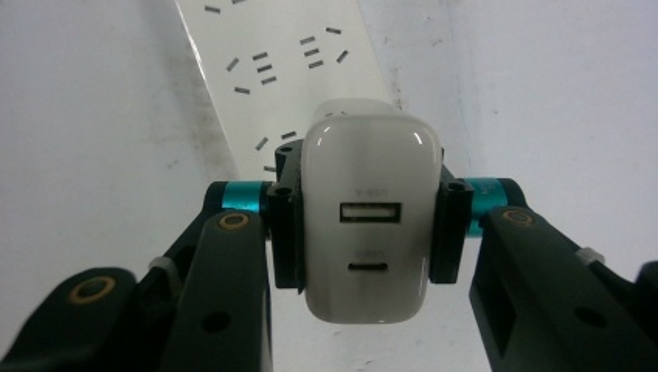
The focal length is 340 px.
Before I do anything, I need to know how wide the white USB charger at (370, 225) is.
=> Approximately 3.3 centimetres
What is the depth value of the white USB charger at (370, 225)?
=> Approximately 8.9 centimetres
